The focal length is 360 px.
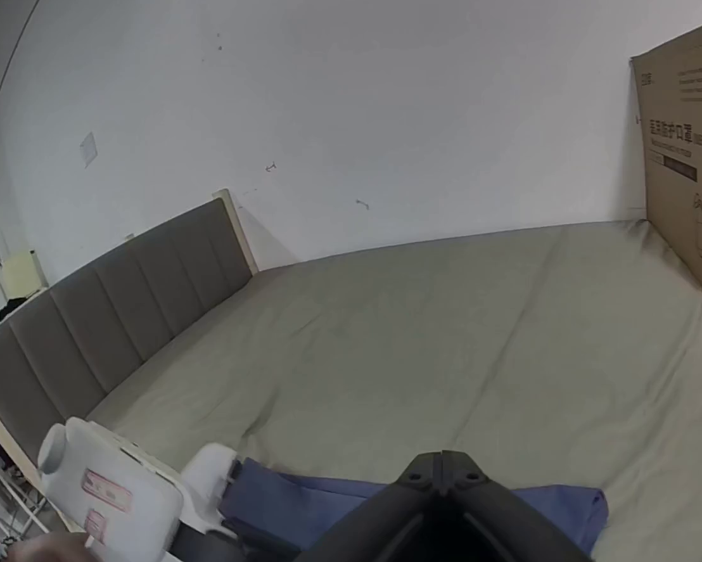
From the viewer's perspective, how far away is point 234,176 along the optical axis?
4.727ft

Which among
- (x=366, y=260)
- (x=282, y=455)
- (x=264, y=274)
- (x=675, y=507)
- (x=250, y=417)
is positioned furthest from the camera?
(x=264, y=274)

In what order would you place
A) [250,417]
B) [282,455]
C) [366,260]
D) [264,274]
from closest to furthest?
[282,455] → [250,417] → [366,260] → [264,274]

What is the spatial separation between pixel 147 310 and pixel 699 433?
1366 millimetres

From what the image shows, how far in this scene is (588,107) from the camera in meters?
0.80

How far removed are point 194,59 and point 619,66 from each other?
1550 millimetres

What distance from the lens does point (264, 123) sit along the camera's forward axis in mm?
1279

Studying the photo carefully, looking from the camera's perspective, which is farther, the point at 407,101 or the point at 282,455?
the point at 407,101

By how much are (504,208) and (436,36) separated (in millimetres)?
584

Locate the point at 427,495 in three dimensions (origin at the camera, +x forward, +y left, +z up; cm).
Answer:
(7.8, -1.7, -5.4)

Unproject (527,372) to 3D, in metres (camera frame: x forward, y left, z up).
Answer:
(0.459, -0.250, -0.131)

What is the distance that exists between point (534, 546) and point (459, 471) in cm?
3.5

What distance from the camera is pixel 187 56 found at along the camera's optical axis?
1.29 metres

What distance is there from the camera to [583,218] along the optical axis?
3.091ft

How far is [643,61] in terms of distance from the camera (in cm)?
59.7

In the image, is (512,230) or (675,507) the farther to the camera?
(512,230)

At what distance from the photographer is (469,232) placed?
1.14m

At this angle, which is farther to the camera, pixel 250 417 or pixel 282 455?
pixel 250 417

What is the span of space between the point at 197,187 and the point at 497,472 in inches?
64.26

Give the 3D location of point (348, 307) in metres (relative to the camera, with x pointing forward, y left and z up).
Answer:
(0.877, 0.006, -0.064)

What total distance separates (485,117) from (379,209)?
469 millimetres

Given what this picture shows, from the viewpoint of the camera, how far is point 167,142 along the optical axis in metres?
1.53

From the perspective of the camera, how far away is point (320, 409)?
1.802 feet
